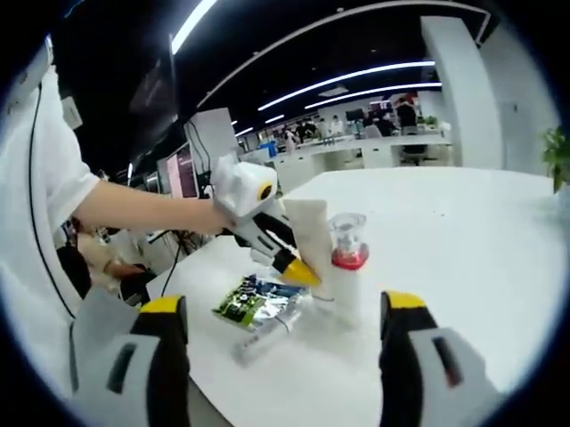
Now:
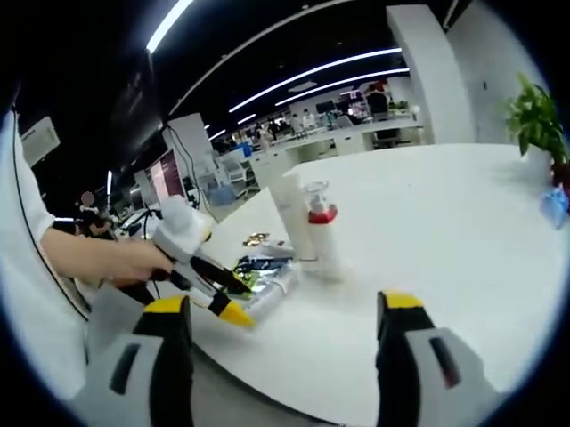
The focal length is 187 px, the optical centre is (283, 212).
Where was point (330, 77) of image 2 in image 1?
[362, 85]
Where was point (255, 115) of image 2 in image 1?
[283, 116]
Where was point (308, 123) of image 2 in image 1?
[336, 129]
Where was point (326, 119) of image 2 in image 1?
[354, 127]
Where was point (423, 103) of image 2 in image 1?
[454, 121]
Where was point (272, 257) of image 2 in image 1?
[283, 283]
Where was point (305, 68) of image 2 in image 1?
[338, 74]
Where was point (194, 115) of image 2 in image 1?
[222, 109]
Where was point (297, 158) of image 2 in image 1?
[323, 165]
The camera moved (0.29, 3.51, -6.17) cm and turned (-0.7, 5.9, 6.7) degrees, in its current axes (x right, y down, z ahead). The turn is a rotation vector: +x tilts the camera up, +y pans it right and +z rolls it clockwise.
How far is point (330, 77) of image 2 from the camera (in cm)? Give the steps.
Match in image 1: (362, 85)
Lens distortion: too large to triangulate
Depth by eye ≈ 456.3 cm
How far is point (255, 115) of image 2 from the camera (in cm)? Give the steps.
Match in image 1: (283, 116)
Lens distortion: too large to triangulate
Depth by eye ≈ 520.2 cm
